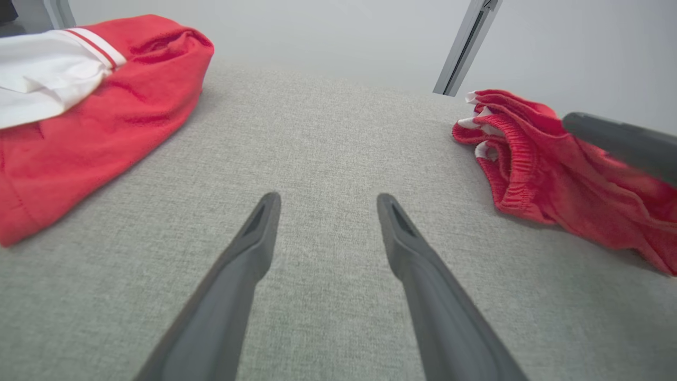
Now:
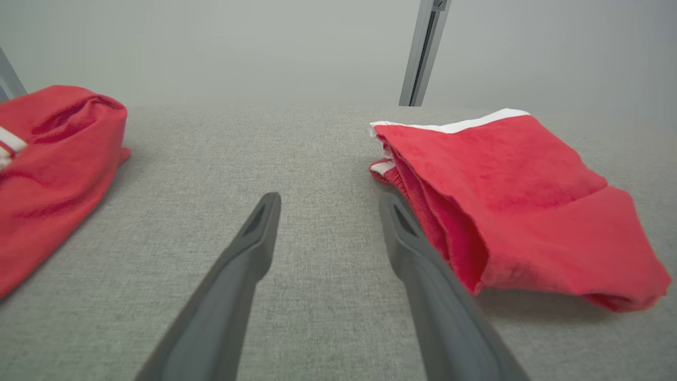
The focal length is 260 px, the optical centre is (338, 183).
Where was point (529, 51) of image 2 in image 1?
[565, 64]
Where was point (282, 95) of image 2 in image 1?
[319, 70]
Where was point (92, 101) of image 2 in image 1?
[187, 34]
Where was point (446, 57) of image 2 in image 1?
[484, 58]
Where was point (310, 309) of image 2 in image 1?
[368, 230]
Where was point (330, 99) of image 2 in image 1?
[364, 80]
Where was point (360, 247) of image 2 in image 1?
[408, 193]
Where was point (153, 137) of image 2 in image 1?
[219, 81]
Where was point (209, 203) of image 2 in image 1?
[278, 140]
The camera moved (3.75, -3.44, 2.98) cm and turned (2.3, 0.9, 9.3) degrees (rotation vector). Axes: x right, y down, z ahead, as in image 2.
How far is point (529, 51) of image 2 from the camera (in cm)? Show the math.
Same point in image 1: (565, 64)
Lens distortion: too large to triangulate
Depth ~ 61.4 cm
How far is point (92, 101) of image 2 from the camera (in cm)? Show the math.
Same point in image 1: (187, 34)
Lens distortion: too large to triangulate
Depth ~ 19.2 cm
